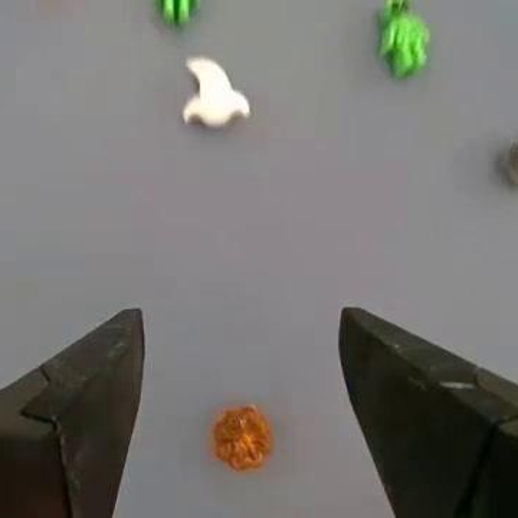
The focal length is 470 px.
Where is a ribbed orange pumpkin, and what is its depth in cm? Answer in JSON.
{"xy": [242, 435], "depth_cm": 17.0}
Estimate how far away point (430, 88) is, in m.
0.212
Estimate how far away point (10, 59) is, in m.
0.190
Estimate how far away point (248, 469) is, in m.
0.177
